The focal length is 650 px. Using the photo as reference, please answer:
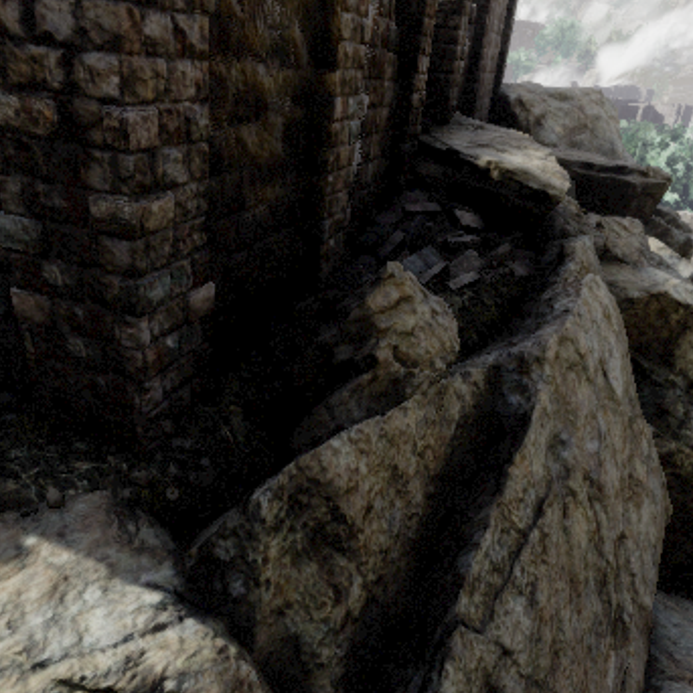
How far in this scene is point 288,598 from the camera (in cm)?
543

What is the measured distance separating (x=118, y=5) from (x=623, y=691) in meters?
10.7

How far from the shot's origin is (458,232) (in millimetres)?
13787

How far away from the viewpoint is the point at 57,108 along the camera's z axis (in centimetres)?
521

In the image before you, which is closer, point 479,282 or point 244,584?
point 244,584

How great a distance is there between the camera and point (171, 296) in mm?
6137

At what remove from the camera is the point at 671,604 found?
13.1 metres

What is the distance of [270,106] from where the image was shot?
811 centimetres

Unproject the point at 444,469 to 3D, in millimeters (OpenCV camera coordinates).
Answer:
(1224, 1566, 7992)

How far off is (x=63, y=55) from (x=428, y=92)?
1472 cm

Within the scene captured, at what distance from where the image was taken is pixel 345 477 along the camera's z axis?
5.98m

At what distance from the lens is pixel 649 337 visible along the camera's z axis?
14867 millimetres

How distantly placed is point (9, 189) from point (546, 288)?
10.0 metres

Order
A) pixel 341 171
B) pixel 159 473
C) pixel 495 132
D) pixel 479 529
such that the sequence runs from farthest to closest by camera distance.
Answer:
pixel 495 132 > pixel 341 171 > pixel 479 529 > pixel 159 473

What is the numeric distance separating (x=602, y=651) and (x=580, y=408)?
361 centimetres

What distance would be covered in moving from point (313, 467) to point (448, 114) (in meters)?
15.3

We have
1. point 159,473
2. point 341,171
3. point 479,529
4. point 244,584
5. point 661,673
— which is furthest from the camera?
point 661,673

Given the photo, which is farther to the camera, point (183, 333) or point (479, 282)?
point (479, 282)

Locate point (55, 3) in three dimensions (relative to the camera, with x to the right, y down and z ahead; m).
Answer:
(-2.08, -2.41, 4.92)

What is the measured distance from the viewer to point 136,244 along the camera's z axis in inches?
215

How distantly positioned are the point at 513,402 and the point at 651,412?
701 centimetres

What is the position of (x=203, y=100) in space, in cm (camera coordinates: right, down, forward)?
(-128, -216, 608)

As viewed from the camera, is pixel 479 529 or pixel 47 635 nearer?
pixel 47 635
